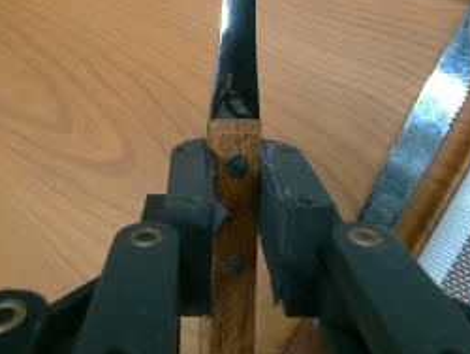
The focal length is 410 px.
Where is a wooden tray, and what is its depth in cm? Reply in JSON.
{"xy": [15, 81], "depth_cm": 24.8}
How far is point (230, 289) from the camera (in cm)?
9.3
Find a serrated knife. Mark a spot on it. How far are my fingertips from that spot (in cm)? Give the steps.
Where the fingertips would meet: at (230, 172), depth: about 11.2 cm
Serrated knife: at (427, 123), depth: about 16.1 cm
Ahead = object depth - fingertip depth = 16.1 - 11.2 = 4.9 cm
Right of the fingertips: about 8.2 cm
Down from the fingertips: about -1.6 cm
Distance = sqrt(ahead^2 + right^2 + down^2) = sqrt(4.9^2 + 8.2^2 + (-1.6)^2) = 9.7 cm
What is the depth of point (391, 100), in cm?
17.1
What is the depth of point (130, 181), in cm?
20.3
